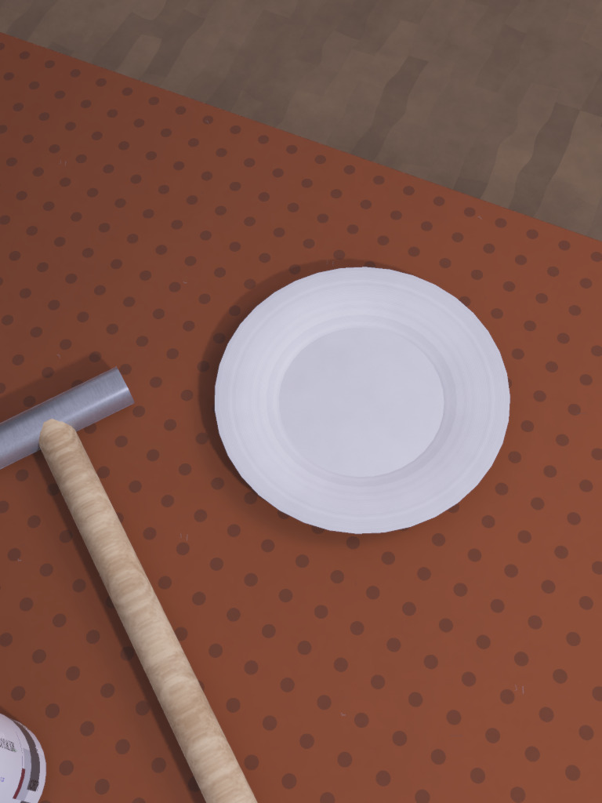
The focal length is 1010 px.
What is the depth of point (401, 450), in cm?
65.7
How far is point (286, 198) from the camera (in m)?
0.75
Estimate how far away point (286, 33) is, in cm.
188.4
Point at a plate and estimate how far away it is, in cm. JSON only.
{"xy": [362, 400], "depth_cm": 67.3}
